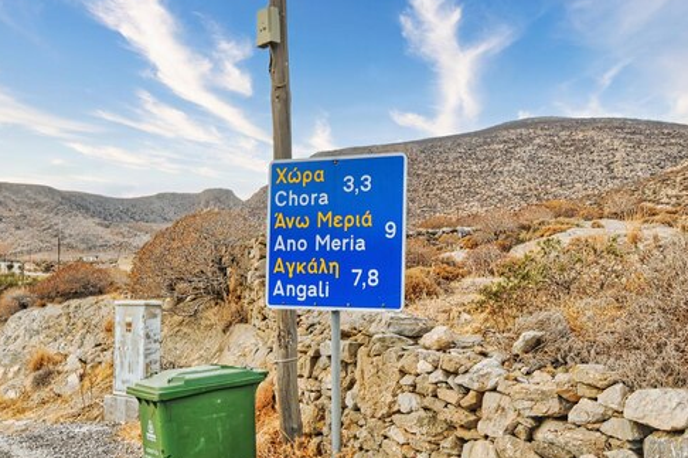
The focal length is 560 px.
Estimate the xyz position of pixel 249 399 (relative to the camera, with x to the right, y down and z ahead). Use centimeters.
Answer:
(-82, 149, 485)

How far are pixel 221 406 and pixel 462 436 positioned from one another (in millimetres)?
2043

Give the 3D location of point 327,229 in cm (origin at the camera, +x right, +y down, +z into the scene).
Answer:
(-12, 0, 419)

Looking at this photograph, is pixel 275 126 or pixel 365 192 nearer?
pixel 365 192

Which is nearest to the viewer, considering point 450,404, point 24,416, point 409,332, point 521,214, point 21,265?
point 450,404

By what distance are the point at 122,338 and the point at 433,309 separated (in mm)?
5701

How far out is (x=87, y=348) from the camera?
40.1 ft

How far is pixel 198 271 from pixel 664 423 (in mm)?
9811

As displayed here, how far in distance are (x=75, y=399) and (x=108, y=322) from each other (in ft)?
7.08

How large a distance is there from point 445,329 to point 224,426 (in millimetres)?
2009

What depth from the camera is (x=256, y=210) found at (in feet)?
128

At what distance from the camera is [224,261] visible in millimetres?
11137

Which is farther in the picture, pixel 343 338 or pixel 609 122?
pixel 609 122

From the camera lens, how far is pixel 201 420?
452cm

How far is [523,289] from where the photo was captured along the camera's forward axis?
17.5 feet

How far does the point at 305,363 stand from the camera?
596 centimetres

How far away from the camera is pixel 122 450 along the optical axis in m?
7.29

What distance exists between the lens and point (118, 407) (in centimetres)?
908

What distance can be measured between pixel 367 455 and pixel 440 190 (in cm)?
3693

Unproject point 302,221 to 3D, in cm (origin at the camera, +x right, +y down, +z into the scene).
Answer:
(-32, -5, 431)

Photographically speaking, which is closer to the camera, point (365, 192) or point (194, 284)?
point (365, 192)

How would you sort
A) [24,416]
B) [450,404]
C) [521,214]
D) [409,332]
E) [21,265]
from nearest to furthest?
[450,404]
[409,332]
[24,416]
[521,214]
[21,265]

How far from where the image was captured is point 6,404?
37.3ft
